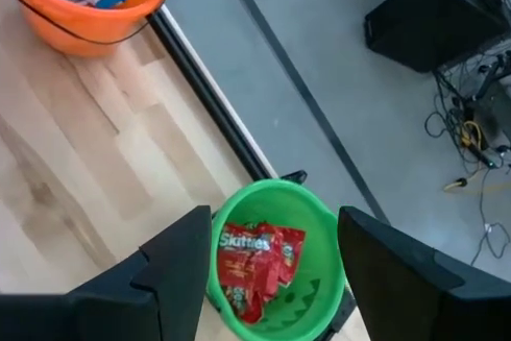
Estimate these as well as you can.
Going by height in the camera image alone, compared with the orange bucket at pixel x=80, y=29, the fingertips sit lower.
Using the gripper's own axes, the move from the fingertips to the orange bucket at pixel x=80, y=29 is 18 centimeters left, 7 centimeters up and 27 centimeters forward.
